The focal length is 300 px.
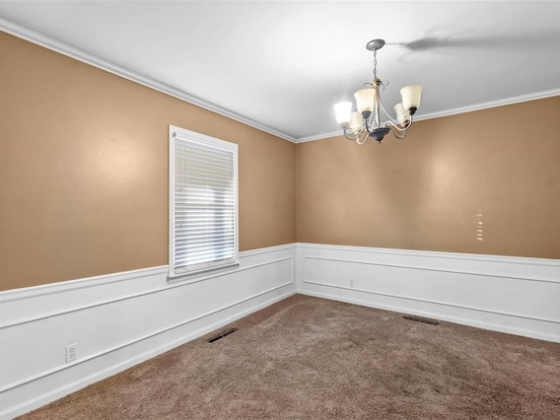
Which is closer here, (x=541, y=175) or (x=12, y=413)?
(x=12, y=413)

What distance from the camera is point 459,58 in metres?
2.59

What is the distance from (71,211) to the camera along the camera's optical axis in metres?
2.39

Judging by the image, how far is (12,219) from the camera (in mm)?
2090

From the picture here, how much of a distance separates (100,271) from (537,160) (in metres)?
4.72

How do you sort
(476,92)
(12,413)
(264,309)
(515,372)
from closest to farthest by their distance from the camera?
(12,413) → (515,372) → (476,92) → (264,309)

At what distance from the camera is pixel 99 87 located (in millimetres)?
2592

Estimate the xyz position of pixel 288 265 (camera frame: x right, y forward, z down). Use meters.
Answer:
(0.14, 5.04, 0.95)

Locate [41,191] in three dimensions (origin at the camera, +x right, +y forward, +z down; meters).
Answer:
(-1.79, 2.23, -0.14)

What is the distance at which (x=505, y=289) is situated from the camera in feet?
11.6

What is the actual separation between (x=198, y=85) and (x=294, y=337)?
2.95m

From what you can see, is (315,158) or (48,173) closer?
(48,173)

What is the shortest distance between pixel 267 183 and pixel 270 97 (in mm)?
1494

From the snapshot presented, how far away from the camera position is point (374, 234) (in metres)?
4.49

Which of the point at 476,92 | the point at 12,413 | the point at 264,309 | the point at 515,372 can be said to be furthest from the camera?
the point at 264,309

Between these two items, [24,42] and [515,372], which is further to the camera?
[515,372]

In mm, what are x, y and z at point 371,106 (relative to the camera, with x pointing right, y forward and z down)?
(690, 2240, -779)

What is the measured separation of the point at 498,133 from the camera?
360 cm

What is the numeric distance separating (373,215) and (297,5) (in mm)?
3216

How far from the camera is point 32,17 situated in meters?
2.02

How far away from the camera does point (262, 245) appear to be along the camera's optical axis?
14.8ft

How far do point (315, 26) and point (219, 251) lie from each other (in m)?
2.65

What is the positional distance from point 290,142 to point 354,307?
2.89 meters
